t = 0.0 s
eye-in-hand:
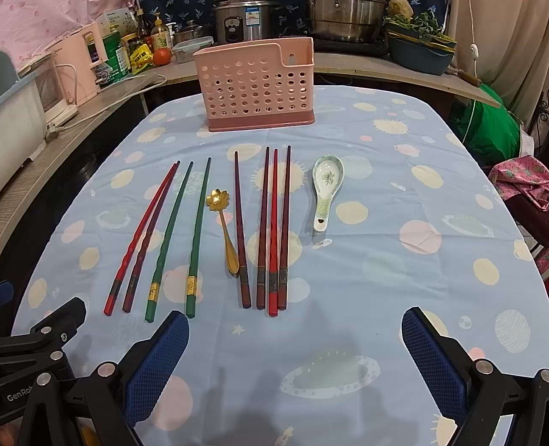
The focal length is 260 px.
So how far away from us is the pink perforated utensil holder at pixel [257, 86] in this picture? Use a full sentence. Seen from the camera, the pink perforated utensil holder at pixel [257, 86] lies at a depth of 37.4 centimetres.
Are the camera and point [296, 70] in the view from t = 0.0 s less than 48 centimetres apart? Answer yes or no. Yes.
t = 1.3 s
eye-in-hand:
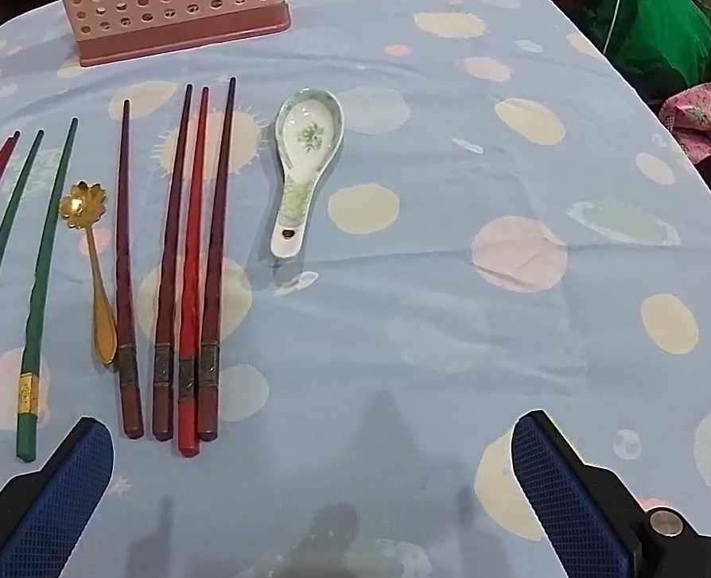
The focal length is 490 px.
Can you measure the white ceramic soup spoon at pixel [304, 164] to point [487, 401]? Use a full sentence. Going straight from the white ceramic soup spoon at pixel [304, 164] to point [487, 401] covers 15.1 centimetres.
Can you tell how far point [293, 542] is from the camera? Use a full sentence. The distance from the camera to point [293, 542] is 15.4 centimetres.
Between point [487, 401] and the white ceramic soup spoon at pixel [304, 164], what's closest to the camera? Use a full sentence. In the depth comparison of point [487, 401] and the white ceramic soup spoon at pixel [304, 164], the closer one is point [487, 401].
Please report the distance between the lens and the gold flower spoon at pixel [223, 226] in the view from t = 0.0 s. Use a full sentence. The estimated depth of the gold flower spoon at pixel [223, 226] in the view from t = 0.0 s from the camera is 28.1 centimetres.
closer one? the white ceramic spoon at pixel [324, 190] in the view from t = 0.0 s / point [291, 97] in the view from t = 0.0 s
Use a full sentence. Of the white ceramic spoon at pixel [324, 190] in the view from t = 0.0 s and point [291, 97] in the view from t = 0.0 s, the camera is closer to the white ceramic spoon at pixel [324, 190] in the view from t = 0.0 s.
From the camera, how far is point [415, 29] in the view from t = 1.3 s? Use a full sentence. The picture puts point [415, 29] in the view from t = 1.3 s at a depth of 36.0 centimetres.
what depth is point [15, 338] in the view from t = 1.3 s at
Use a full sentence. The camera sees point [15, 338] in the view from t = 1.3 s at a depth of 19.5 centimetres.
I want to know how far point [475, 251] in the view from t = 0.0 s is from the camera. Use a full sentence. The picture puts point [475, 251] in the view from t = 0.0 s at a depth of 22.4 centimetres.
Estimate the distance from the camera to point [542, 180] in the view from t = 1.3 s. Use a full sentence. The camera sees point [542, 180] in the view from t = 1.3 s at a depth of 25.7 centimetres.
